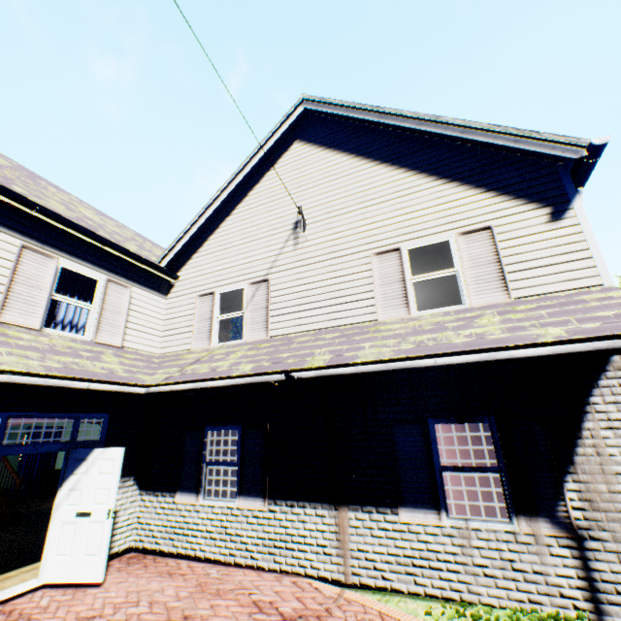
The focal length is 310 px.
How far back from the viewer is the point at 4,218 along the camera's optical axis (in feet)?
19.8

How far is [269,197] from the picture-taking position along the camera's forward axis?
8.84m

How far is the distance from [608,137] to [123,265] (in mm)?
10464

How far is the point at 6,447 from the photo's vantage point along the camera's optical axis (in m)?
5.49

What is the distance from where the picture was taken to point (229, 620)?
4.40 m

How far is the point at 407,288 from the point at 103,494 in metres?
7.22

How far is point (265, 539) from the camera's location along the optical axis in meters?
6.04

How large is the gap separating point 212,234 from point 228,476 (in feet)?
26.2

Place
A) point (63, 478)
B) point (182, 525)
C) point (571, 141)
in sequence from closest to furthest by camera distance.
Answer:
point (571, 141), point (63, 478), point (182, 525)

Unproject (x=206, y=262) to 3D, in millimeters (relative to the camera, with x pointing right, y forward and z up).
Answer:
(-3060, 9109, 1409)

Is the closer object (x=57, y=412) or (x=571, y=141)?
(x=571, y=141)

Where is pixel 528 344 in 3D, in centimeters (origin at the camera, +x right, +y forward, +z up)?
(292, 417, -46)

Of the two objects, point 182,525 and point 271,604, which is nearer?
point 271,604

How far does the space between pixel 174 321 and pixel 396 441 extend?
6.70 m

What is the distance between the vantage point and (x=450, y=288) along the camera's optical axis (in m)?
10.6

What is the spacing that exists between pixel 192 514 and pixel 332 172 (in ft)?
28.9

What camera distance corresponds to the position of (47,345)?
590 centimetres

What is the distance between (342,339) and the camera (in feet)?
20.0

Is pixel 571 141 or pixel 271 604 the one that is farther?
pixel 571 141

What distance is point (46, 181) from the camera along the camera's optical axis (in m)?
11.1

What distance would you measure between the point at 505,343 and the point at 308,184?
623 centimetres

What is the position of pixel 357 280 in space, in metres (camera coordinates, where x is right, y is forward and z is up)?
(1.05, 6.90, 0.66)

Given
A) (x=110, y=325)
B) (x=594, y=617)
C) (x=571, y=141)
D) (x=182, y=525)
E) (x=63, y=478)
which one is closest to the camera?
(x=594, y=617)
